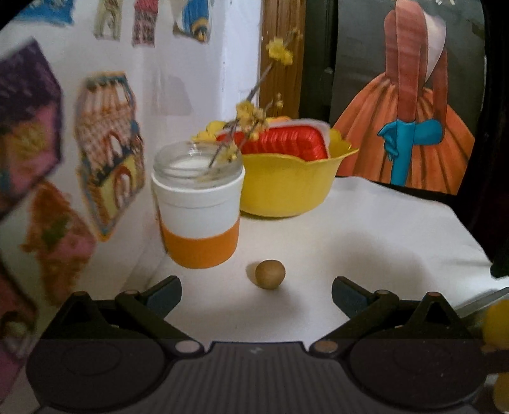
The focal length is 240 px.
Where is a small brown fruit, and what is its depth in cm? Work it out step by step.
Position in the image: (269, 273)
Endpoints: (254, 274), (285, 274)
Apparent size = 285 − 254 = 31 px
Actual size ≈ 2.8 cm
Distance from the camera = focal length × actual size ÷ apparent size = 240 × 2.8 ÷ 31 = 21.7 cm
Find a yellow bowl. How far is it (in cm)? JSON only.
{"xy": [282, 186], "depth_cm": 25.3}
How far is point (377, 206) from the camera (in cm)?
36.0
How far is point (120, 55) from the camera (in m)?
0.112
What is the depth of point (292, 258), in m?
0.251
